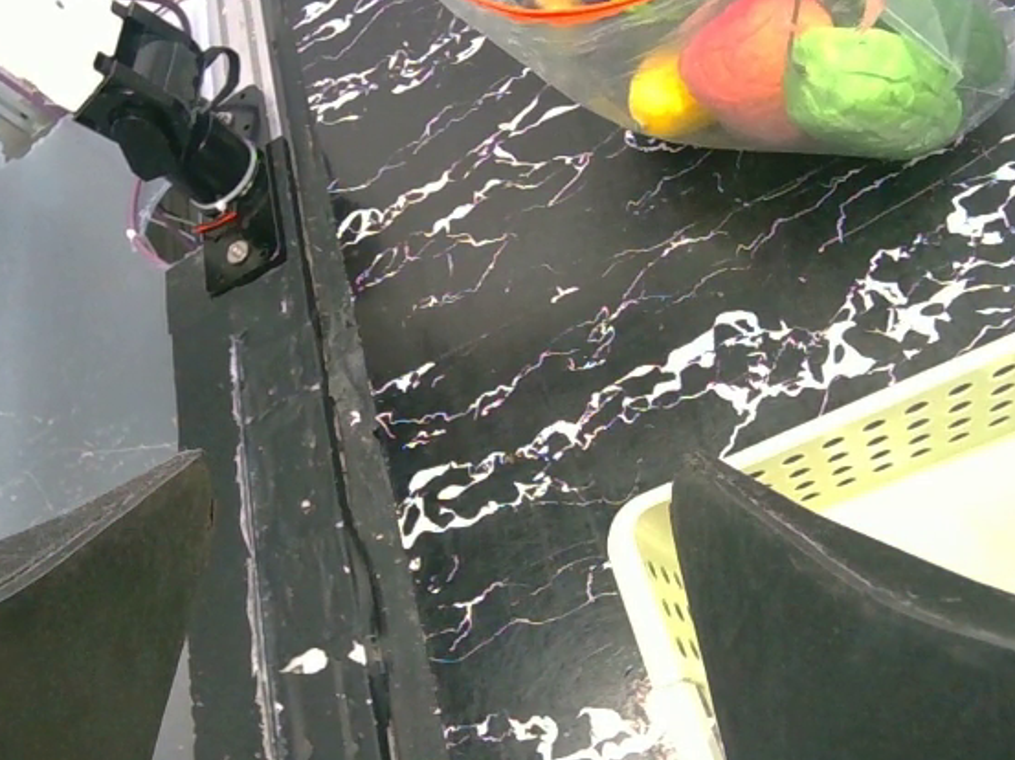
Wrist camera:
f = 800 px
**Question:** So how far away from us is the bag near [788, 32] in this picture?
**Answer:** Maybe 0.308 m.

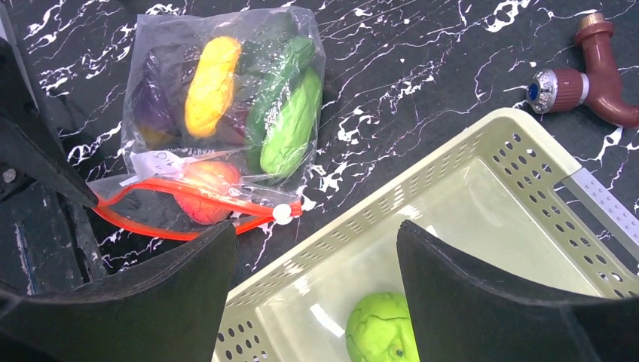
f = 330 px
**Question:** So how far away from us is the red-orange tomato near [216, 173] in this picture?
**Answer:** Maybe 0.308 m.

